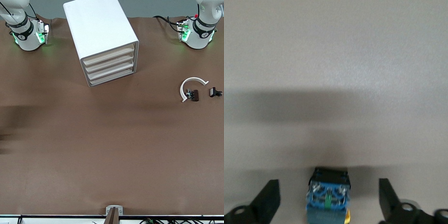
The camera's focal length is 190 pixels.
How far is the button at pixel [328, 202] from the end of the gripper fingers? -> 0.8 inches
